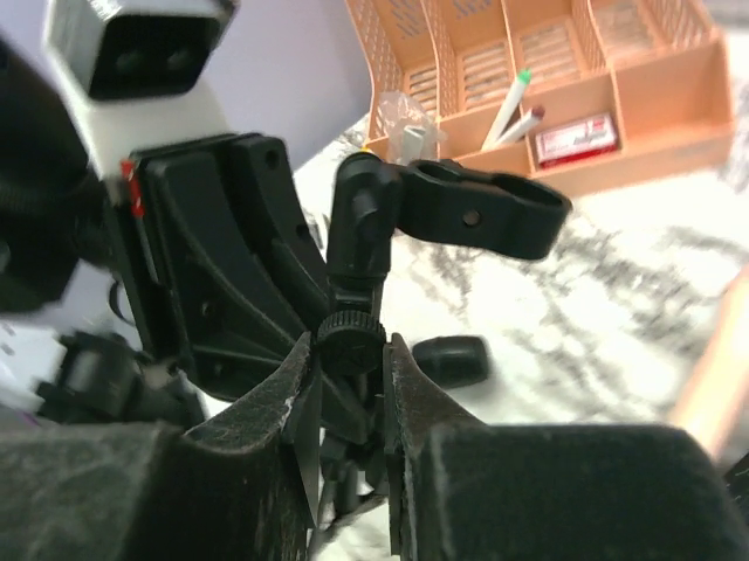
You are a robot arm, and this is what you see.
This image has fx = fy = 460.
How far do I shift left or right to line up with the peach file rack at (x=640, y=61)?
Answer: 237 mm right
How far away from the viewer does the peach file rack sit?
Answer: 395 mm
